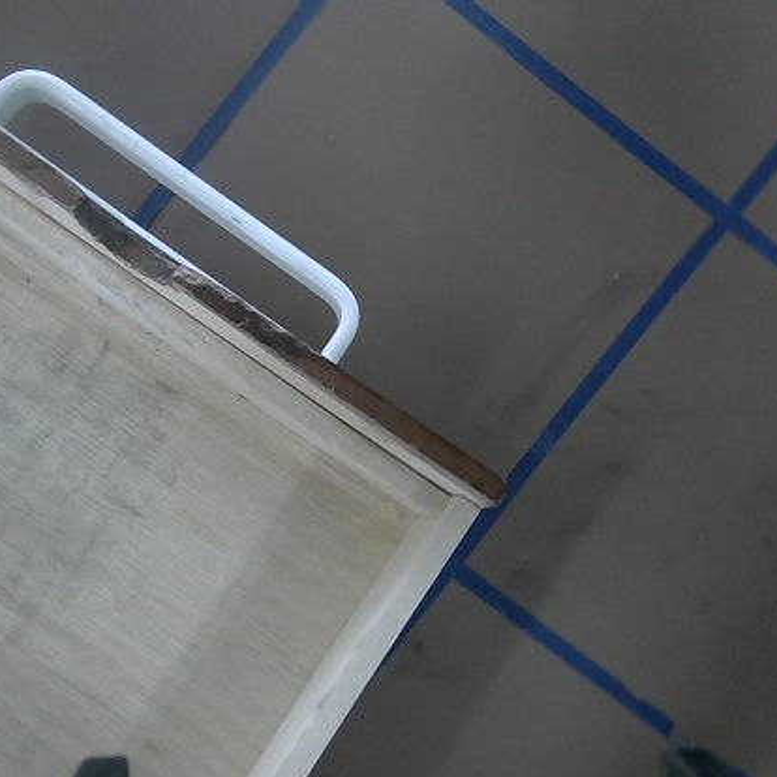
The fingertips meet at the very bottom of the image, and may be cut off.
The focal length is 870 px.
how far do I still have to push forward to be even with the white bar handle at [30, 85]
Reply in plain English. The forward distance from the fingertips along the gripper's pointing direction to the white bar handle at [30, 85] is 181mm.
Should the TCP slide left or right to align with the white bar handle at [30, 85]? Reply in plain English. Compared with the jaws, the white bar handle at [30, 85] is off to the left.
